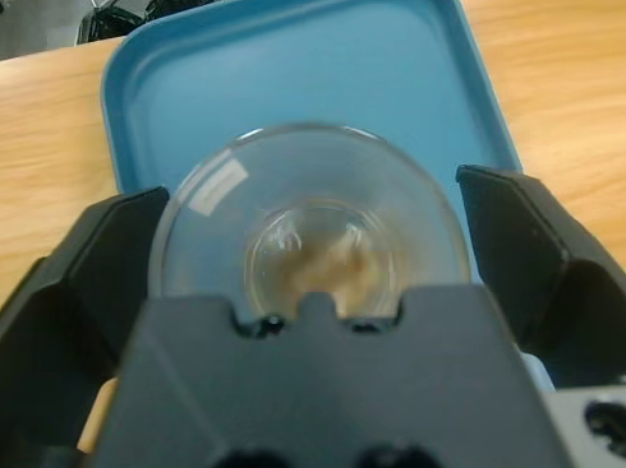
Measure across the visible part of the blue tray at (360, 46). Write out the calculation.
Actual size ~ 17.8 cm
Edge pixels: (113, 56), (498, 109)
Size in the image = sqrt((498 - 113)**2 + (109 - 56)**2) = 389 px
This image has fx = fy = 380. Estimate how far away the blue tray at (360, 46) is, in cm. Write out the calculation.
Depth = focal length * actual size / size in the image = 380 * 17.8 / 389 = 17.4 cm
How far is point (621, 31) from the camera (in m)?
0.178
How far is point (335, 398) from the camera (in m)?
0.045
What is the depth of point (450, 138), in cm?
17.2
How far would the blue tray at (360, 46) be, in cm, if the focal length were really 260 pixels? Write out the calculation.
Depth = focal length * actual size / size in the image = 260 * 17.8 / 389 = 11.9 cm
